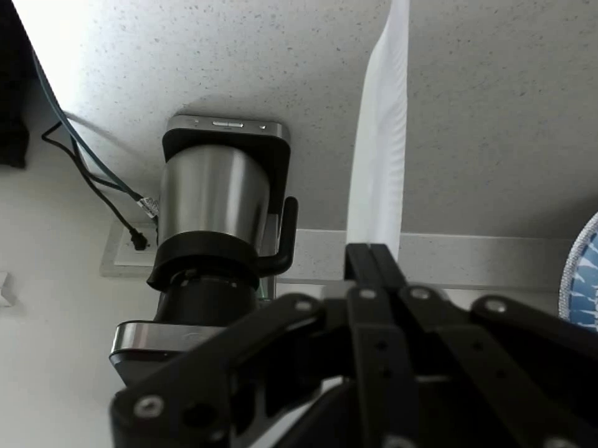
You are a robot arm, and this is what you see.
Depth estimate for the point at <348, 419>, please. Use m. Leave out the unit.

0.084

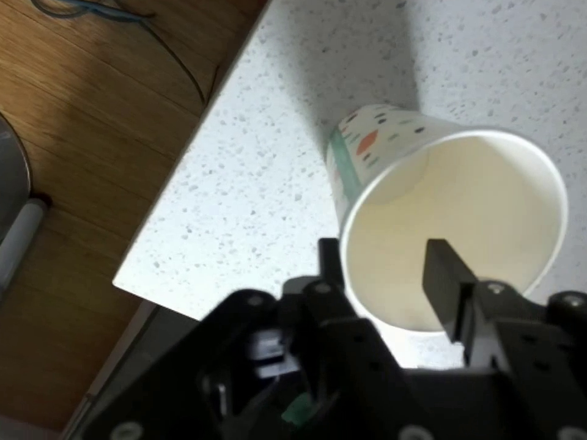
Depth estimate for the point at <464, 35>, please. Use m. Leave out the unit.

0.241

